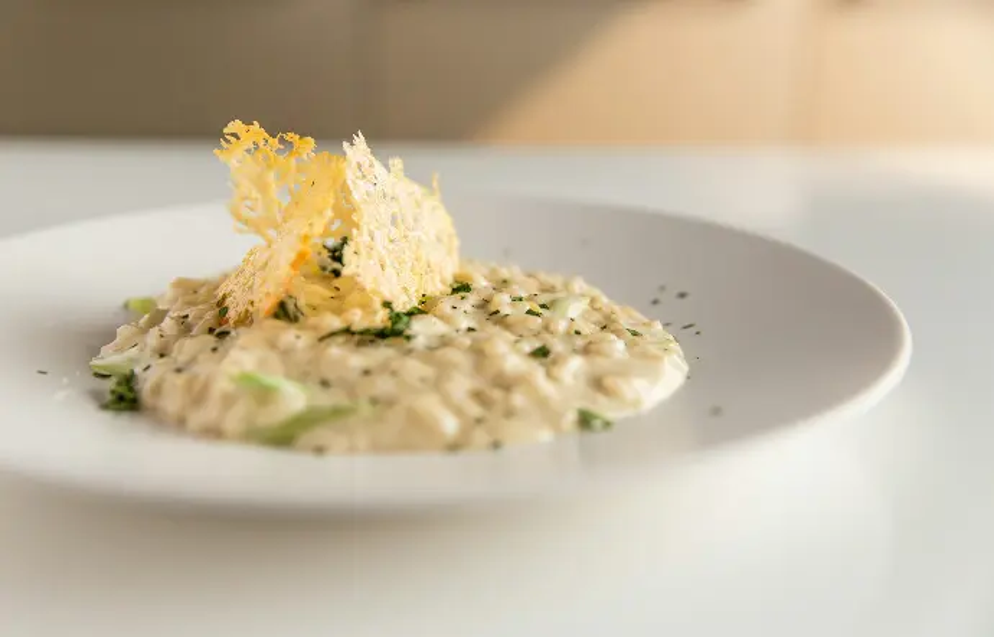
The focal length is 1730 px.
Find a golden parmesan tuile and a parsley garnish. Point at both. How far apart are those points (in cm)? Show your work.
Golden parmesan tuile: at (323, 214), depth ≈ 45.3 cm
Parsley garnish: at (386, 330), depth ≈ 43.3 cm
Gap across the image ≈ 3.5 cm
Depth gap = 45.3 − 43.3 = 2.0 cm
Total distance = √(gap across the image² + depth gap²) = √(3.5² + 2.0²) = 4.0 cm
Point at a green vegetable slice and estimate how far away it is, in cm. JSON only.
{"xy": [300, 424], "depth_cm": 39.2}
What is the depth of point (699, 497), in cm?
41.0
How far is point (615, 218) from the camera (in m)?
0.575
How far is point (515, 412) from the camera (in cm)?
40.2
